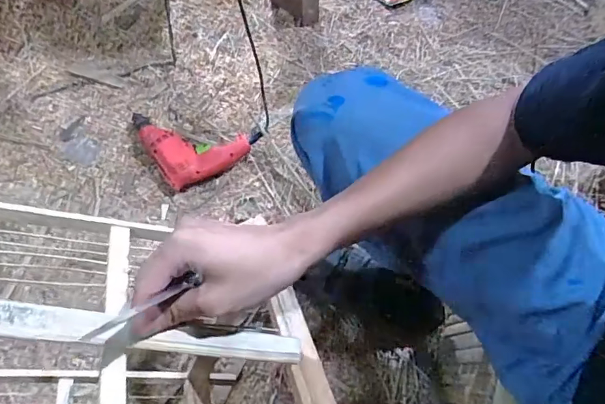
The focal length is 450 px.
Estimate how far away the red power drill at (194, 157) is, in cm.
95.4
